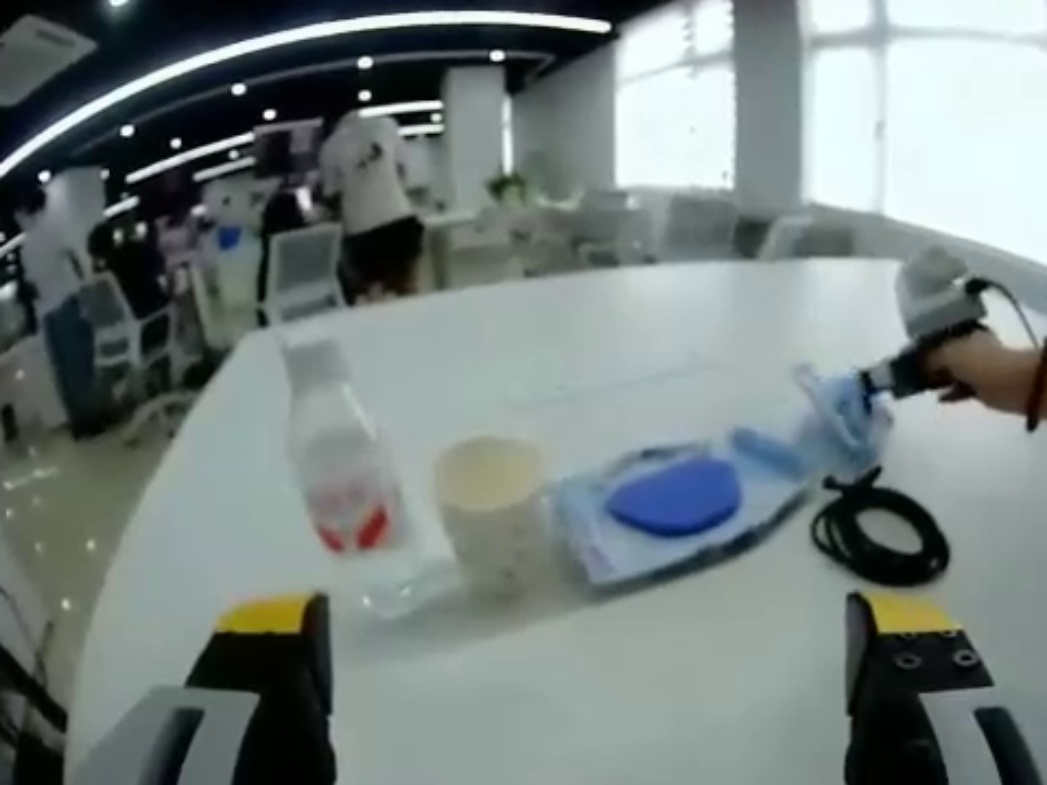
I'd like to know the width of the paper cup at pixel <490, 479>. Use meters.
0.054
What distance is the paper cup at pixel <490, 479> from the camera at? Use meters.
0.256
